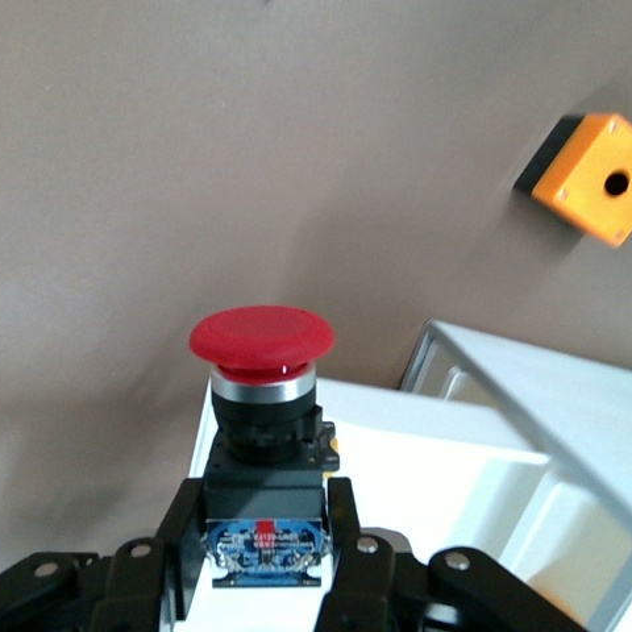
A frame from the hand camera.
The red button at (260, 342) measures 4 centimeters across.
